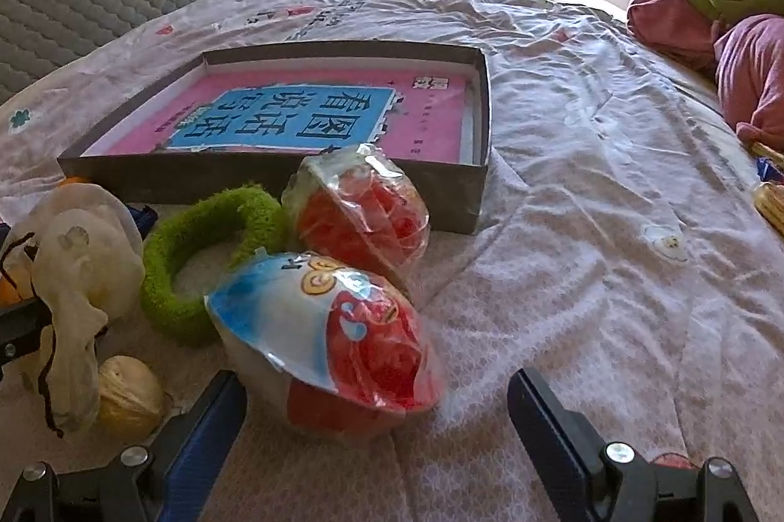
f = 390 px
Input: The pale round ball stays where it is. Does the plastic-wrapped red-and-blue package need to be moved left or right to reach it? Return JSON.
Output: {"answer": "left"}
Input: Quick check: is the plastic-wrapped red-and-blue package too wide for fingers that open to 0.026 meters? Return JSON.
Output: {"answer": true}
